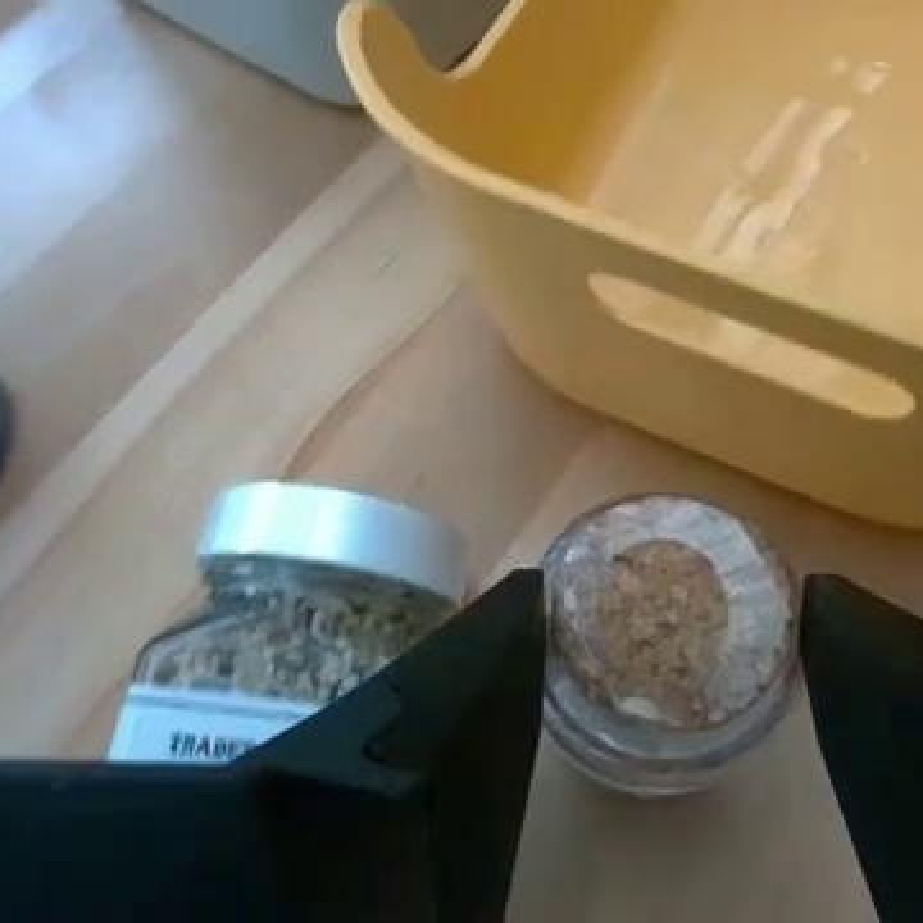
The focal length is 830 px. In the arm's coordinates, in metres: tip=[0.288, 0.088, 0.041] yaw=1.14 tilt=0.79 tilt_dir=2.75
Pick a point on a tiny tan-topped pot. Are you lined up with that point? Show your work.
Tiny tan-topped pot: pixel (670, 639)
Where the gripper would land, going straight down: (648, 614)
Gap right in the image ~ 0.002 m
Gap up in the image ~ -0.005 m
Image right, in the arm's axes = (cos(yaw), sin(yaw)) = (cos(1.14), sin(1.14)) = (0.418, 0.909)
Image up, in the arm's axes = (-sin(yaw), cos(yaw)) = (-0.909, 0.418)
Move = gap right * image right + gap up * image up = 0.002 * (0.418, 0.909) + (-0.005) * (-0.909, 0.418) = (0.005, 0.000) m
Target = tip + move = (0.288, 0.088) + (0.005, 0.000) = (0.293, 0.088) m
Length of the move = sqrt(0.005**2 + 0.000**2) = 0.005 m
Lined up (within 0.02 m)? 0.005 < 0.02, so yes
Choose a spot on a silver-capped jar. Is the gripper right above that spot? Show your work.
Silver-capped jar: pixel (298, 629)
Where the gripper would land, going straight down: (648, 614)
Gap right in the image ~ -0.050 m
Gap up in the image ~ 0.002 m
Image right, in the arm's axes = (cos(yaw), sin(yaw)) = (cos(1.14), sin(1.14)) = (0.418, 0.909)
Image up, in the arm's axes = (-sin(yaw), cos(yaw)) = (-0.909, 0.418)
Move = gap right * image right + gap up * image up = -0.050 * (0.418, 0.909) + 0.002 * (-0.909, 0.418) = (-0.023, -0.045) m
Target = tip + move = (0.288, 0.088) + (-0.023, -0.045) = (0.265, 0.043) m
Length of the move = sqrt((-0.023)**2 + (-0.045)**2) = 0.051 m
Lined up (within 0.02 m)? 0.051 >= 0.02, so no
